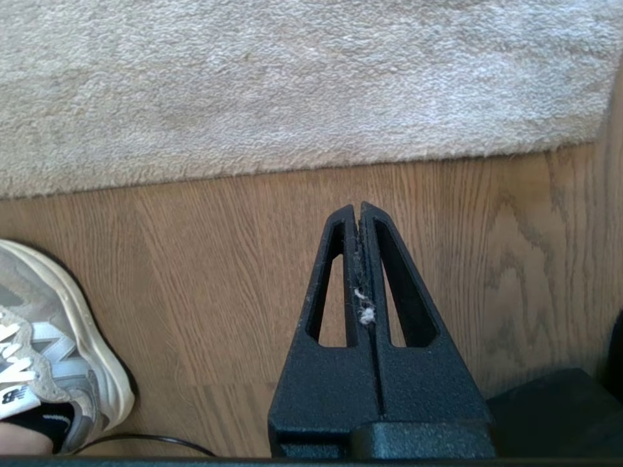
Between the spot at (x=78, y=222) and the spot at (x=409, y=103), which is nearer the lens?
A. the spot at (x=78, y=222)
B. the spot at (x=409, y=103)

B. the spot at (x=409, y=103)

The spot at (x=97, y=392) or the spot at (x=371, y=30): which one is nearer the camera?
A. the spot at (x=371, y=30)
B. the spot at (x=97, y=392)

A. the spot at (x=371, y=30)

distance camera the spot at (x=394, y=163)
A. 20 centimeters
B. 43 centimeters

B. 43 centimeters

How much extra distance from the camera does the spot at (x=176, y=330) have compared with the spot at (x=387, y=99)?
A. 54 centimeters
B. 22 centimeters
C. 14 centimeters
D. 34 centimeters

C. 14 centimeters

